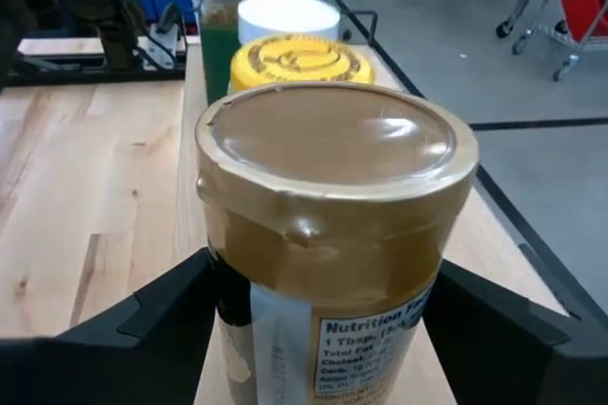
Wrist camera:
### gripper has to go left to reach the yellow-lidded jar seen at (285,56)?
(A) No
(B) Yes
(B)

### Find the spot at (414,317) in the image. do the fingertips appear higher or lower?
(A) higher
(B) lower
(A)

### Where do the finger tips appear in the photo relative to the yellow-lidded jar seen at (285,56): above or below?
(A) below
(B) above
(A)

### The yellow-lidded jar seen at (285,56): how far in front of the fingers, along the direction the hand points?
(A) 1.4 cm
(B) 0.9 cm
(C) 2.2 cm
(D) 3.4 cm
(D)

